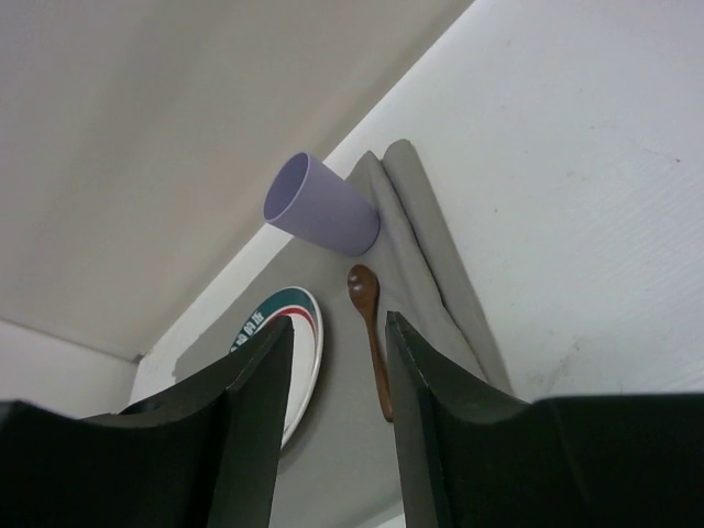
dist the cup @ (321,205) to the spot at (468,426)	36.6 cm
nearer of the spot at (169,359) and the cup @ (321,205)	the cup @ (321,205)
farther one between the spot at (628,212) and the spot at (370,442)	the spot at (370,442)
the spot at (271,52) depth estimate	56.9 cm
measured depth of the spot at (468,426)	4.1 cm
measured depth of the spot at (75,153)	62.9 cm
